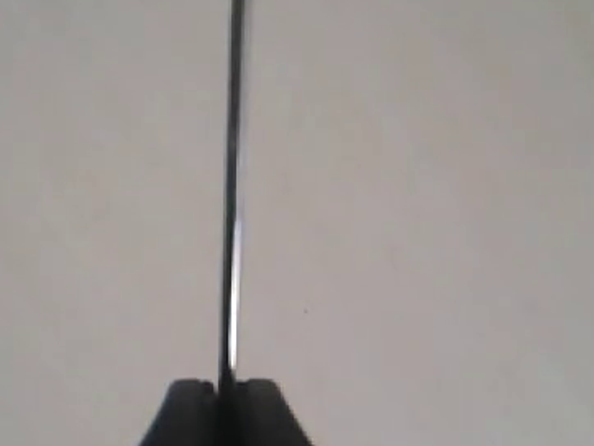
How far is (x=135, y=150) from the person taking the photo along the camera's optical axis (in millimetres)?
321

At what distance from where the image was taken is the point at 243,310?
1.128ft

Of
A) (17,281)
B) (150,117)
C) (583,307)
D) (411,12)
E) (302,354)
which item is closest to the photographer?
(17,281)

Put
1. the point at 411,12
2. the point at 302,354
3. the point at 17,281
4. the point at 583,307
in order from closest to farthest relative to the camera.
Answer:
the point at 17,281 → the point at 302,354 → the point at 411,12 → the point at 583,307

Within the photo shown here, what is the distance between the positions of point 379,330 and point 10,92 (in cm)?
19.5

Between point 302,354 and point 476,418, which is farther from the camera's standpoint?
point 476,418

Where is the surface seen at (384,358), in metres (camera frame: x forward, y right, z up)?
(0.380, 0.040, -0.062)

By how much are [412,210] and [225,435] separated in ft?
0.978

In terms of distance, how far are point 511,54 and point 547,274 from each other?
0.115 metres

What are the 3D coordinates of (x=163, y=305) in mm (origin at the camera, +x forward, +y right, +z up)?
(325, -54, -34)

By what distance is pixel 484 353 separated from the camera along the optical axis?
1.348 feet

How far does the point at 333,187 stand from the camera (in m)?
0.371

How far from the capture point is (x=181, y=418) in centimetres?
10.1

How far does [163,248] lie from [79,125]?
0.060 metres

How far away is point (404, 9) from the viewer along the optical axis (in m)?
0.398

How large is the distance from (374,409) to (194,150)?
0.145 metres

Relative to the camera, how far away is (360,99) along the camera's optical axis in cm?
38.1

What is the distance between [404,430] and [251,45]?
0.623 feet

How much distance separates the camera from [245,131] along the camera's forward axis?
34.8 cm

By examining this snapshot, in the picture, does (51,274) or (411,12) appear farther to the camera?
(411,12)

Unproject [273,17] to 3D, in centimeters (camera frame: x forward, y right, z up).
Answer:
(35.9, -1.1, 9.1)

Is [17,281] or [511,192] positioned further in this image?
[511,192]

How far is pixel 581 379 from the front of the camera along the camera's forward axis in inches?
17.49
